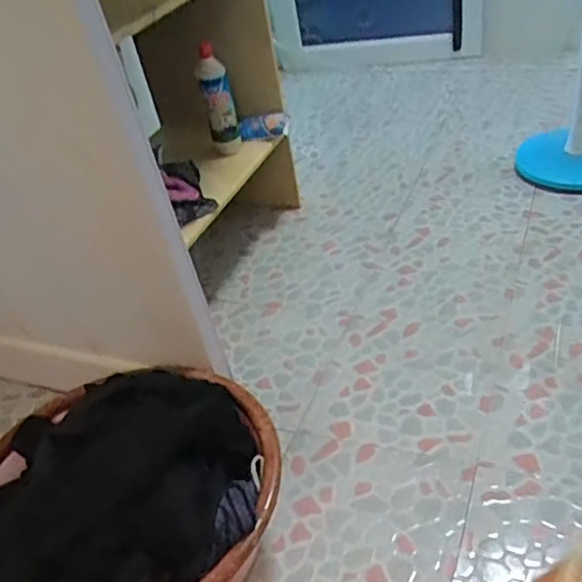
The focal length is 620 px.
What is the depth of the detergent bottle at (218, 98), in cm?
119.3
